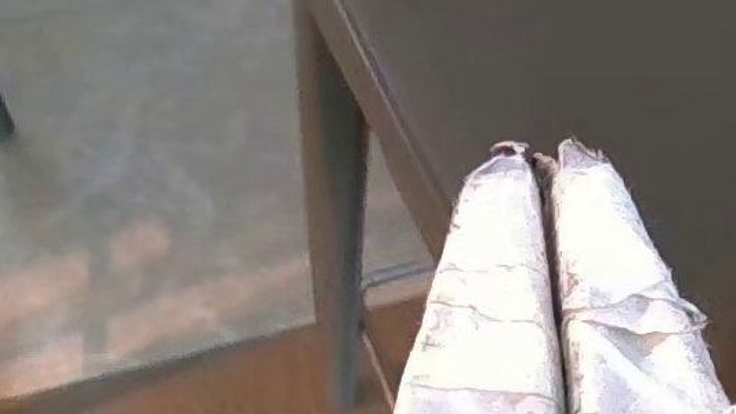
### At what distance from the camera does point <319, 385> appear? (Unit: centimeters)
approximately 93.5 centimeters

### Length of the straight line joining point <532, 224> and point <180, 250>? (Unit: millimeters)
approximately 965 millimeters

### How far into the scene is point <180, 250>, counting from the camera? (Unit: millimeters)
approximately 1047 millimeters

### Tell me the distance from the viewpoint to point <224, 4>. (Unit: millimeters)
approximately 1332 millimeters

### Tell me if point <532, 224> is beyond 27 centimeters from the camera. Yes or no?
no

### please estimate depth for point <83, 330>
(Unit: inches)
approximately 38.4 inches

